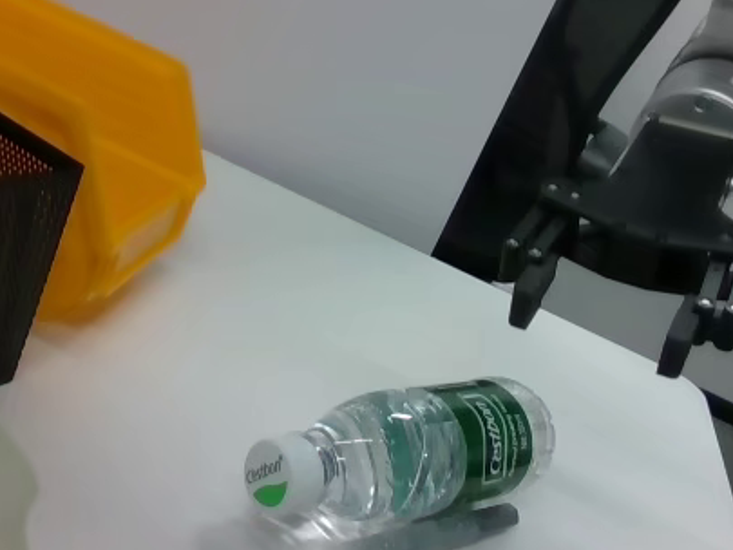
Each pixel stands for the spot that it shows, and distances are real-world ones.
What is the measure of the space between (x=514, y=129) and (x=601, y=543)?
173.1 cm

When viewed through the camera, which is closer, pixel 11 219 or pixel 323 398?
pixel 11 219

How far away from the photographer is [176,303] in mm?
618

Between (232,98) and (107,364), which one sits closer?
(107,364)

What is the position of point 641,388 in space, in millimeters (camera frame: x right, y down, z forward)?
(195, 80, 793)

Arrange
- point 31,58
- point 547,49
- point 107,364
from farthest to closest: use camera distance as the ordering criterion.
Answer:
point 547,49 → point 31,58 → point 107,364

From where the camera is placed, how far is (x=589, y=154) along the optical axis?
191.1cm

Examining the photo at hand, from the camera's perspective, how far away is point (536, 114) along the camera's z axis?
7.322 ft

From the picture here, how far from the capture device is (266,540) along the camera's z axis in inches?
18.10

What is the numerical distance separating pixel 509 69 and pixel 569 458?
34.5 cm

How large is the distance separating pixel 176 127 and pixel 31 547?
0.280m

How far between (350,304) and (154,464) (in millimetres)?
261

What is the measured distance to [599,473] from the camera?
64.7 cm

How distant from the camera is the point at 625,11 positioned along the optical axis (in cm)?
221.9

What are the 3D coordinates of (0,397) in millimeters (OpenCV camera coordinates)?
(-158, 53, 472)

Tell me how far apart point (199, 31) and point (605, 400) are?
1.370 ft

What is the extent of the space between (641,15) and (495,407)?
6.020ft

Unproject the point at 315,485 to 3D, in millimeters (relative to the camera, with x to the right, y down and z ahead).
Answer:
(-21, 86, 448)

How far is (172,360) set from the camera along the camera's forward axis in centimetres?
55.9

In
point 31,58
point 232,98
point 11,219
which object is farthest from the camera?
point 232,98

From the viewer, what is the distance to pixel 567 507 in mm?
593

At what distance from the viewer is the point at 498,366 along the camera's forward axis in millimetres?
726

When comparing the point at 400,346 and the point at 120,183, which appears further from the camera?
the point at 400,346
